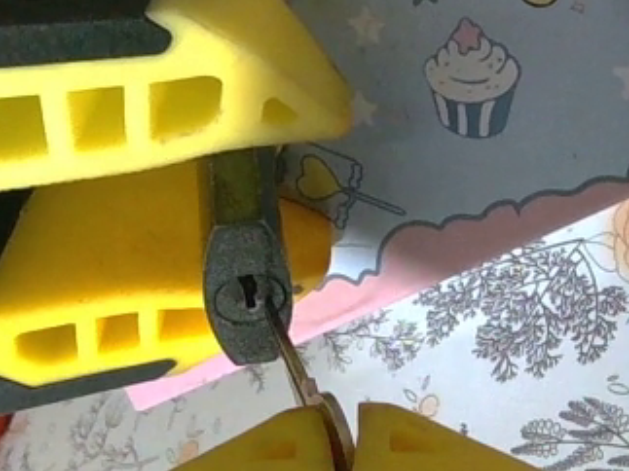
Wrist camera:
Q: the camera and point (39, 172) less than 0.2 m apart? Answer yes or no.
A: Yes
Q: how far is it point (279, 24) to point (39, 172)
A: Best guess: 0.041 m.
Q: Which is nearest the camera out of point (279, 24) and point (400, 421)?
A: Point (400, 421) is nearer.
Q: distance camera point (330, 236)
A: Point (330, 236) sits about 0.146 m away.
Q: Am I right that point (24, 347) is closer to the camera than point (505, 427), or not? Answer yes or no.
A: Yes
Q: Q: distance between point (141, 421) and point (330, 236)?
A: 0.248 m
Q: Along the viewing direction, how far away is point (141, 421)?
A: 0.363 m or so.
